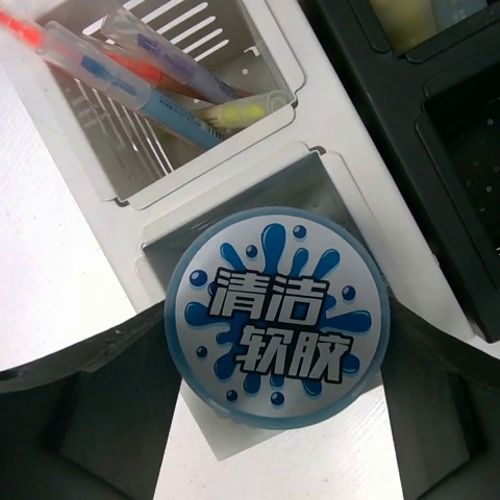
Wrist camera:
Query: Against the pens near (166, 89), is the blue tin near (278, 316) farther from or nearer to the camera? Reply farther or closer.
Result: closer
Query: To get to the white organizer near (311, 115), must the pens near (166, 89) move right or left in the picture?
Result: right
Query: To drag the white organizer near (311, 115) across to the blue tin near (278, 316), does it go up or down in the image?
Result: down
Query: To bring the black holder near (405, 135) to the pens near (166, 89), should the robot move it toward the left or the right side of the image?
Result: left
